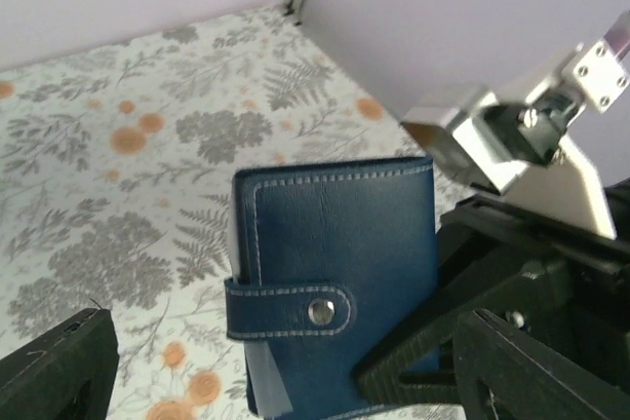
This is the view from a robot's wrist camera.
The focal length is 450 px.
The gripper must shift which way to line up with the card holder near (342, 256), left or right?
right
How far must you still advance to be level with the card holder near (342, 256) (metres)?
0.066
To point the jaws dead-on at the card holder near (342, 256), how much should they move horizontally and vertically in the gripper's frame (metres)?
0.021 right, 0.027 down
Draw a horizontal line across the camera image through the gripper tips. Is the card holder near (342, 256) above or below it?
above
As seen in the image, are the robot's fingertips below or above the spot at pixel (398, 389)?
above
